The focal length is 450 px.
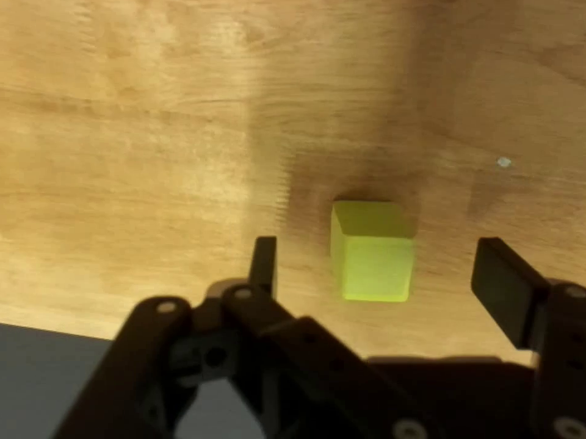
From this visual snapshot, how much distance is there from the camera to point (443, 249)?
0.207 meters

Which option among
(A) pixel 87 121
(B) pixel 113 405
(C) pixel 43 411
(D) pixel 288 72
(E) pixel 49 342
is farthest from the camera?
(C) pixel 43 411

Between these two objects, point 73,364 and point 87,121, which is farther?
point 73,364

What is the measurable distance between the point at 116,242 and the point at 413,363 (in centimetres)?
17.5

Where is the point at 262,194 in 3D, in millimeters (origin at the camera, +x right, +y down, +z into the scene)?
(-14, -11, 202)

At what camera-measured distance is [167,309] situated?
110mm

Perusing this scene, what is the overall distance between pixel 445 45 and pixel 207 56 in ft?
0.289

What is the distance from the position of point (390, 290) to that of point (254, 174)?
0.252ft

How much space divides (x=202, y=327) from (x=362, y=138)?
10.6 cm

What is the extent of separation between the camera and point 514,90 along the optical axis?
16.5 centimetres

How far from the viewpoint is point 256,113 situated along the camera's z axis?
0.182 meters

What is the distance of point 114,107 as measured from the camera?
0.188 meters

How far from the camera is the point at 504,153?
7.03 inches

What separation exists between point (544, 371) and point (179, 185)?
0.163 m

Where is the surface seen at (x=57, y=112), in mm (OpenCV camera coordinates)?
(-100, -45, 192)

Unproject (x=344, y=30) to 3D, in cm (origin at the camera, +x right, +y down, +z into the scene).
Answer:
(1.9, -6.8, 16.1)

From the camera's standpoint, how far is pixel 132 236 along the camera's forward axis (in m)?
0.224

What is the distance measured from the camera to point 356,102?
0.574 ft

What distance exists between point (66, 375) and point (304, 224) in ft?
0.662

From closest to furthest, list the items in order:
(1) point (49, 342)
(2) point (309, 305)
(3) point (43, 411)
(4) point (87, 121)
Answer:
1. (4) point (87, 121)
2. (2) point (309, 305)
3. (1) point (49, 342)
4. (3) point (43, 411)

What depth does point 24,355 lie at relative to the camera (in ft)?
0.945

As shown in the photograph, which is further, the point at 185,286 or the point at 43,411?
the point at 43,411

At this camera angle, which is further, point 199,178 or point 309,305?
point 309,305
